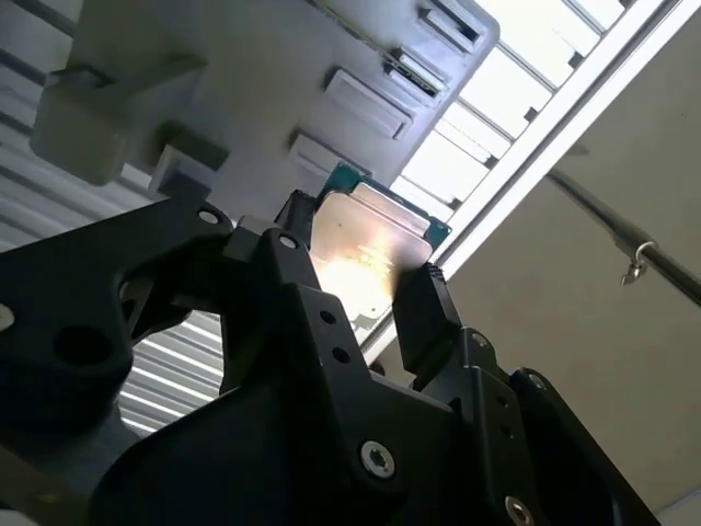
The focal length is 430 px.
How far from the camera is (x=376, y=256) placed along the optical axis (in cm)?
14.3

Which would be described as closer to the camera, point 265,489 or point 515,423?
point 265,489

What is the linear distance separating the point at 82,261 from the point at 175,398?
0.410 m

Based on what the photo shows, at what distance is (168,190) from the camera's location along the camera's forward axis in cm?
28.3

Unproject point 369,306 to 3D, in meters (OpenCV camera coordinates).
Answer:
(0.007, 0.016, 0.155)

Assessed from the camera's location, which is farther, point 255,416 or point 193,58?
point 193,58

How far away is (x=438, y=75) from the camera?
272mm

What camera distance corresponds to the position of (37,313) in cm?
6.1

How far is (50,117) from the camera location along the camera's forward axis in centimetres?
15.0

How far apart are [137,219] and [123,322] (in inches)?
1.19

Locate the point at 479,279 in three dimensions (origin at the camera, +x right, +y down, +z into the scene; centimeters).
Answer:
(40.4, 5.5, 134.9)

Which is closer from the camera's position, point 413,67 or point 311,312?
point 311,312

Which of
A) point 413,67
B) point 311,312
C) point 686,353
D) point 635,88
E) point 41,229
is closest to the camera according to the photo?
point 311,312

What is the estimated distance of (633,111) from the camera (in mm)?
1089

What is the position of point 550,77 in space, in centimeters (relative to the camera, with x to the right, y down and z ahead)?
(13.2, -12.1, 28.1)

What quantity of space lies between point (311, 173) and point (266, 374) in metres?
0.241

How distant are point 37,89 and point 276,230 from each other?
272mm

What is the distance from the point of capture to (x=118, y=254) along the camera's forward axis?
79 millimetres

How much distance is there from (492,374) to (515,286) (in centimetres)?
134.6

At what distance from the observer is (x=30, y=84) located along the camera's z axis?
0.914 ft

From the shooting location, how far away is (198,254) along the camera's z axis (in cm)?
10.2

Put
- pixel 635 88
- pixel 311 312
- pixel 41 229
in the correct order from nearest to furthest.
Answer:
1. pixel 311 312
2. pixel 41 229
3. pixel 635 88

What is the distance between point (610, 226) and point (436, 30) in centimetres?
36.6
